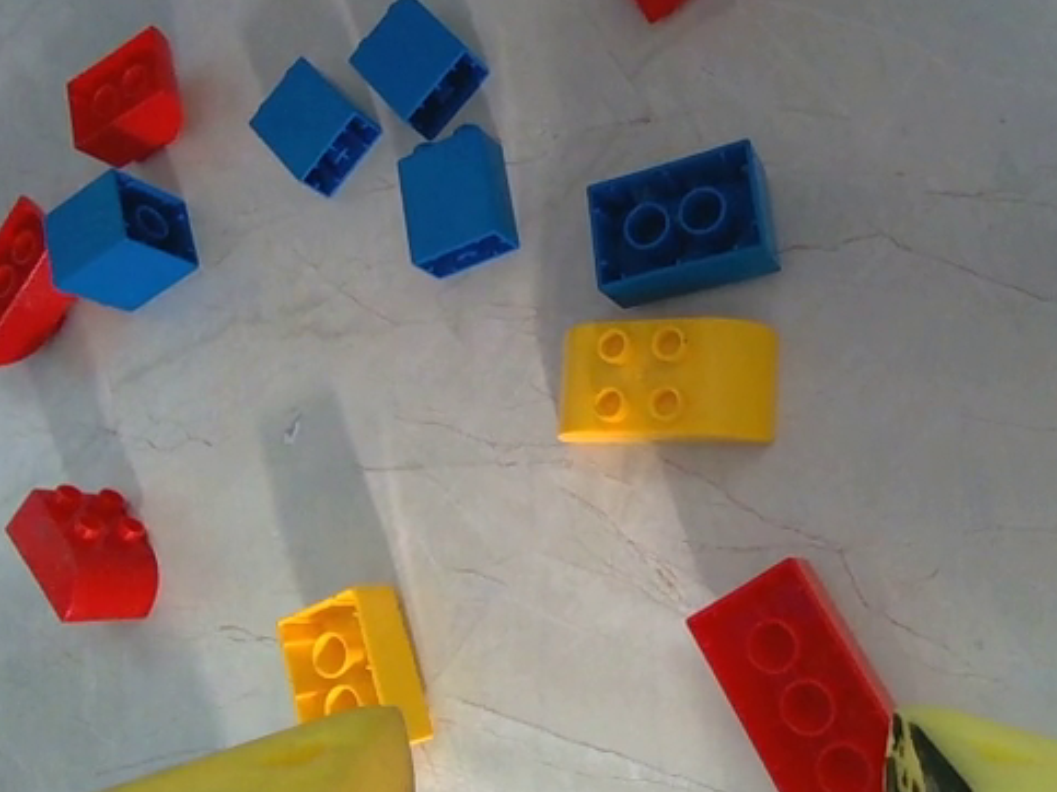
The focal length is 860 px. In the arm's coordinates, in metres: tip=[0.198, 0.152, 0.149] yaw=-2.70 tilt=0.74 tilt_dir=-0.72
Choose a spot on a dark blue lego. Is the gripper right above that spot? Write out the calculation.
Dark blue lego: at (681, 222)
Spot straight below the gripper: (818, 674)
Gap right in the picture: about -0.031 m
Gap up in the picture: about 0.117 m
Picture right, in the arm's axes = (cos(yaw), sin(yaw)) = (cos(-2.70), sin(-2.70)) = (-0.904, -0.427)
Picture up, in the arm's axes = (-sin(yaw), cos(yaw)) = (0.427, -0.904)
Move = gap right * picture right + gap up * picture up = -0.031 * (-0.904, -0.427) + 0.117 * (0.427, -0.904) = (0.078, -0.093) m
Goal = tip + move = (0.198, 0.152) + (0.078, -0.093) = (0.276, 0.059) m
Distance to move = sqrt(0.078^2 + (-0.093)^2) = 0.121 m
Lined up (within 0.02 m)? 0.121 >= 0.02, so no
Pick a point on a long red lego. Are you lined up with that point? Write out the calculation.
Long red lego: at (802, 707)
Spot straight below the gripper: (818, 674)
Gap right in the picture: about -0.005 m
Gap up in the picture: about -0.008 m
Picture right, in the arm's axes = (cos(yaw), sin(yaw)) = (cos(-2.70), sin(-2.70)) = (-0.904, -0.427)
Picture up, in the arm's axes = (-sin(yaw), cos(yaw)) = (0.427, -0.904)
Move = gap right * picture right + gap up * picture up = -0.005 * (-0.904, -0.427) + (-0.008) * (0.427, -0.904) = (0.001, 0.009) m
Goal = tip + move = (0.198, 0.152) + (0.001, 0.009) = (0.199, 0.161) m
Distance to move = sqrt(0.001^2 + 0.009^2) = 0.009 m
Lined up (within 0.02 m)? 0.009 < 0.02, so yes
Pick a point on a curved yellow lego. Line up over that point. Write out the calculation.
Curved yellow lego: at (666, 383)
Spot straight below the gripper: (818, 674)
Gap right in the picture: about -0.037 m
Gap up in the picture: about 0.074 m
Picture right, in the arm's axes = (cos(yaw), sin(yaw)) = (cos(-2.70), sin(-2.70)) = (-0.904, -0.427)
Picture up, in the arm's axes = (-sin(yaw), cos(yaw)) = (0.427, -0.904)
Move = gap right * picture right + gap up * picture up = -0.037 * (-0.904, -0.427) + 0.074 * (0.427, -0.904) = (0.065, -0.051) m
Goal = tip + move = (0.198, 0.152) + (0.065, -0.051) = (0.263, 0.101) m
Distance to move = sqrt(0.065^2 + (-0.051)^2) = 0.083 m
Lined up already (within 0.02 m)? 0.083 >= 0.02, so no
